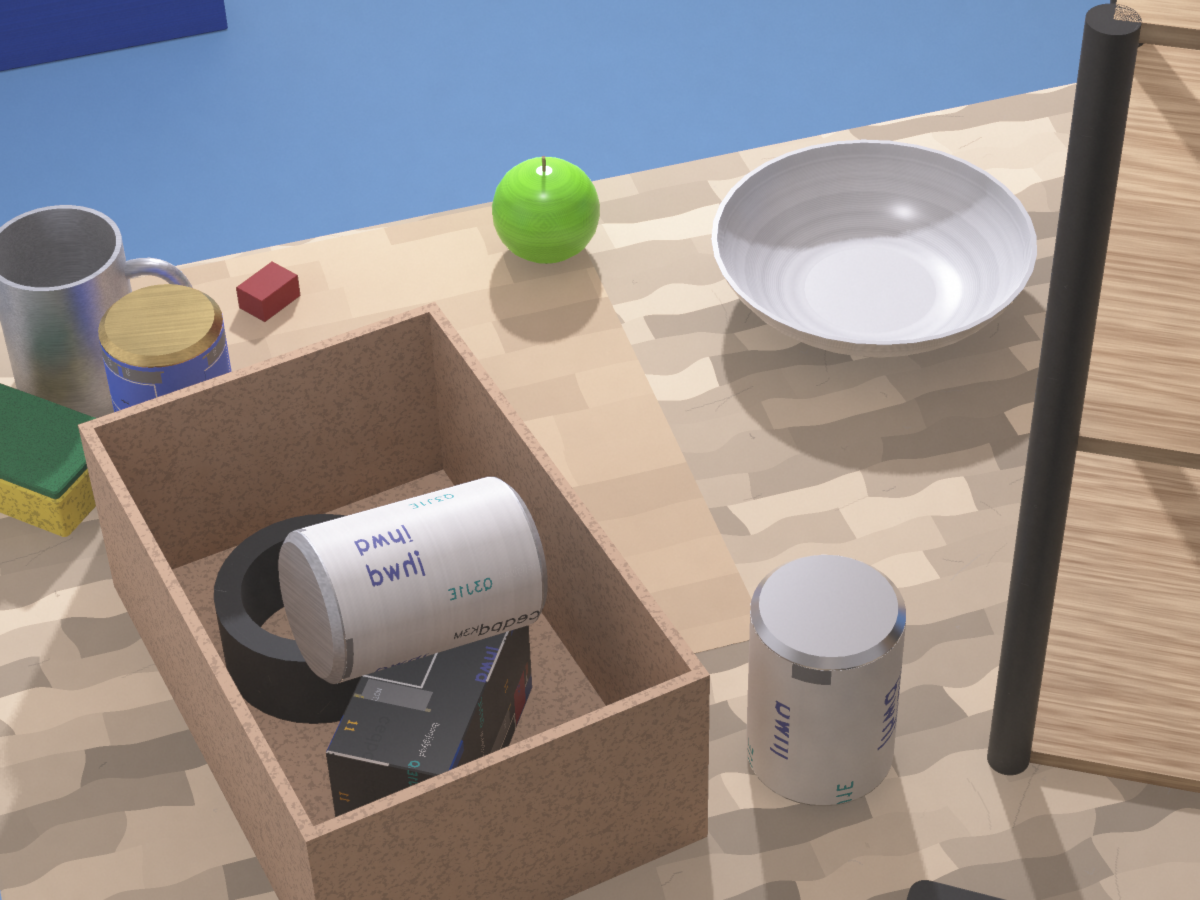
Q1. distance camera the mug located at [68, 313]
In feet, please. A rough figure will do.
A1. around 5 feet

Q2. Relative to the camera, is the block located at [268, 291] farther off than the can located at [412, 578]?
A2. yep

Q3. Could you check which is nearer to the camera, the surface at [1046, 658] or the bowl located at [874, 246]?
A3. the surface at [1046, 658]

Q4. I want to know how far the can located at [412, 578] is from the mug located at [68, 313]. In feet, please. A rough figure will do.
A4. around 1 foot

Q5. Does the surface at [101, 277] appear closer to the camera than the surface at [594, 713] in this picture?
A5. nope

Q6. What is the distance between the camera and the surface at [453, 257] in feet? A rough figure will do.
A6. around 5 feet

